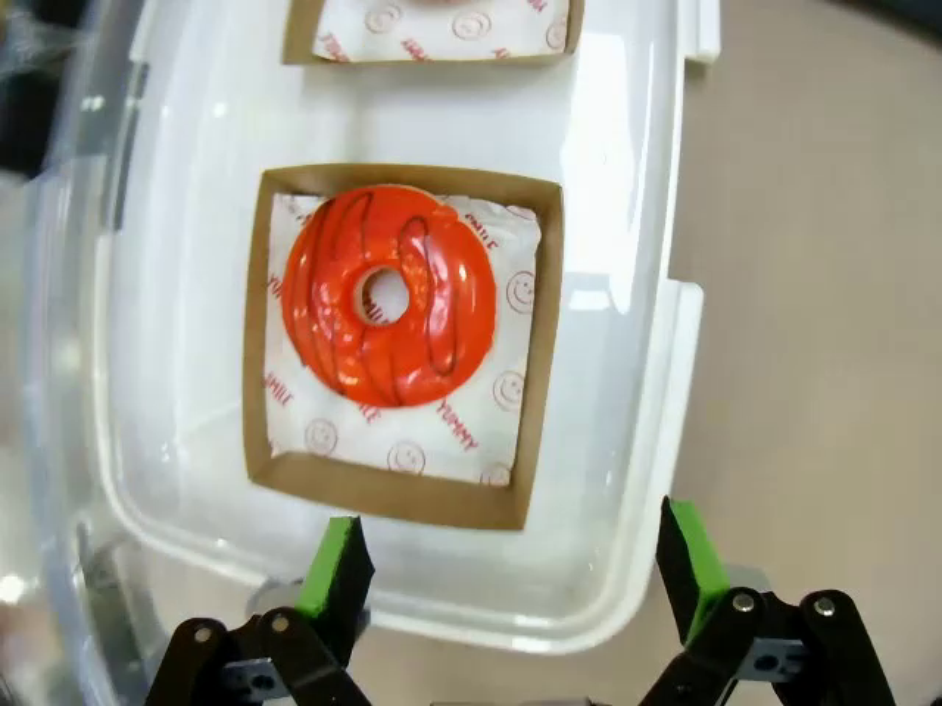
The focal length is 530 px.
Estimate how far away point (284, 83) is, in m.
0.238
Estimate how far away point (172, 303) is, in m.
0.266
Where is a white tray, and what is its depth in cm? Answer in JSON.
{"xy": [590, 124], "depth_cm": 21.4}
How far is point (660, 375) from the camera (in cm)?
20.8
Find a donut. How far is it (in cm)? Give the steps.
Position in the image: (409, 361)
Edge pixels: (388, 186), (388, 406)
Span in pixels = 406 - 186 = 220 px
Real span ≈ 8.9 cm
Distance = focal length · real span / span in pixels = 530 · 8.9 / 220 = 21.4 cm
